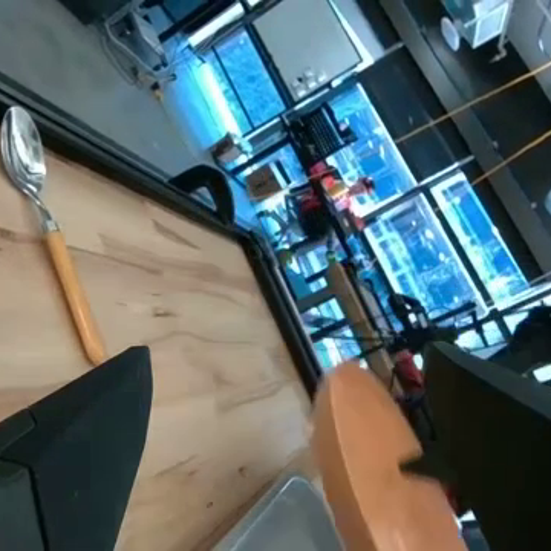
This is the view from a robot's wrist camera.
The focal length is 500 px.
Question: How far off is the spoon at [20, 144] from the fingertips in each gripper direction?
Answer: 164 mm to the left, then 27 mm up, then 256 mm forward

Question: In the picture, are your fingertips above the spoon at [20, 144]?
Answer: no

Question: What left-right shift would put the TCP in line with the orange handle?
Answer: 122 mm to the left

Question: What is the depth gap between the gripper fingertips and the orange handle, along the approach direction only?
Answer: around 213 mm

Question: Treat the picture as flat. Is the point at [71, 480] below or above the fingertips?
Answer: below

